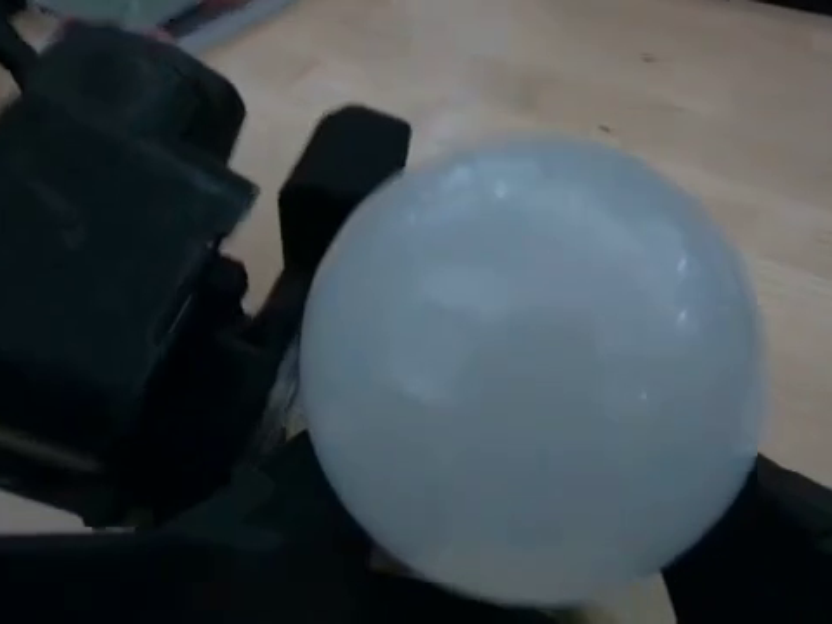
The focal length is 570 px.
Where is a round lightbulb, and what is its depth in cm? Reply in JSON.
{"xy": [531, 357], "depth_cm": 6.6}
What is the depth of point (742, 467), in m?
0.071
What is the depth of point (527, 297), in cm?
6.7
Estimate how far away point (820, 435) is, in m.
0.202
